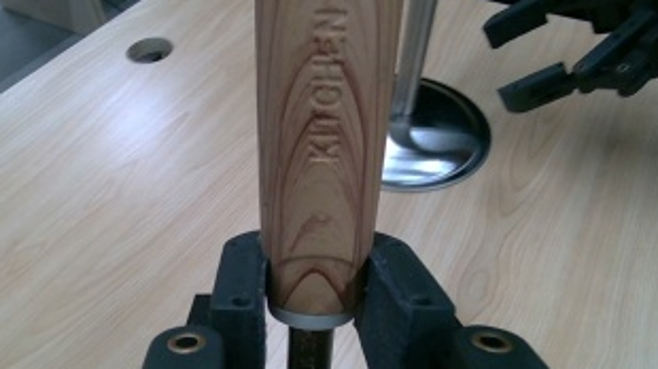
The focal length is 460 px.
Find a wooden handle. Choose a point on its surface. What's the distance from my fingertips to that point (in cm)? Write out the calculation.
Where the fingertips would meet: pixel (308, 270), depth ≈ 11.2 cm
Wooden handle: pixel (325, 28), depth ≈ 7.4 cm
Forward = object depth − fingertip depth = 7.4 − 11.2 = -3.8 cm
Right of the fingertips ≈ -0.1 cm
Down from the fingertips ≈ -4.1 cm
Straight-line distance = √(forward² + right² + down²) = √((-3.8)² + (-0.1)² + (-4.1)²) = 5.6 cm
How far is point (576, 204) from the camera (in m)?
0.327
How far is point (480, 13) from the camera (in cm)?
48.5
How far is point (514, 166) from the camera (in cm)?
35.3
